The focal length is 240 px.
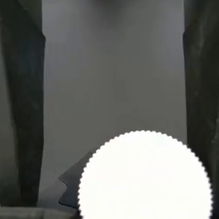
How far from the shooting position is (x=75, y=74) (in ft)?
1.38

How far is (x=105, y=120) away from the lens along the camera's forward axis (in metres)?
0.35

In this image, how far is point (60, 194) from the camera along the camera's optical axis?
6.5cm

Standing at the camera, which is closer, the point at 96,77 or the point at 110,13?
the point at 96,77

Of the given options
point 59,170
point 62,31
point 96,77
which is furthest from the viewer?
point 62,31

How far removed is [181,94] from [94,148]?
0.16m

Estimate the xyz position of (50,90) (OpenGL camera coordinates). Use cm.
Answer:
(-9.8, 3.2, -40.0)

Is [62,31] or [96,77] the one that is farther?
[62,31]

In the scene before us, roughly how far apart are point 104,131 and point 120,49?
7.29 inches

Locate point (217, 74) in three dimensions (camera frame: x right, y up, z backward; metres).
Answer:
(0.023, 0.007, -0.052)

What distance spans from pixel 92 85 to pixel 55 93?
2.41 inches

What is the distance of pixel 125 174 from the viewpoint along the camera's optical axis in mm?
54

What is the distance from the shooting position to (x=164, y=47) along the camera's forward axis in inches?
18.02

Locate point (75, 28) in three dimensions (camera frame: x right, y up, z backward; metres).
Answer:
(-0.072, 0.169, -0.510)

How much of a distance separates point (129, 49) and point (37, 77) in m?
0.41

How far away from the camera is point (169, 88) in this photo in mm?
391

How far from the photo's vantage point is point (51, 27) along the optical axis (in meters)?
0.52

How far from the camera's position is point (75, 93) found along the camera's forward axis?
0.39m

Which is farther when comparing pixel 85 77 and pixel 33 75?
pixel 85 77

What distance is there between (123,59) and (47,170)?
0.24 metres

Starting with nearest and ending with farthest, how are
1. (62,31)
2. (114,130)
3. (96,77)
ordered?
1. (114,130)
2. (96,77)
3. (62,31)

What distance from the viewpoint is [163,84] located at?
0.40m

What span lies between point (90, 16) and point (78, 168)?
50.5 cm
